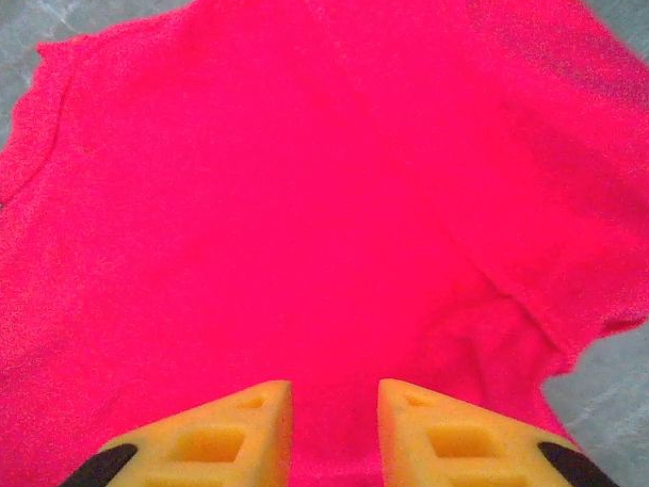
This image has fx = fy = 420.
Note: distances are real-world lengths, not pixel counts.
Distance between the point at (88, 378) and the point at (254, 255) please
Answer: 102 millimeters
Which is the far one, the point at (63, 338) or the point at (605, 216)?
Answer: the point at (63, 338)
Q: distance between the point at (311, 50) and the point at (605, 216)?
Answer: 145 millimeters
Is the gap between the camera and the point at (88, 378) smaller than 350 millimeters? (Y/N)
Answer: Y
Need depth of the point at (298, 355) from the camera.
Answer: 181 millimeters
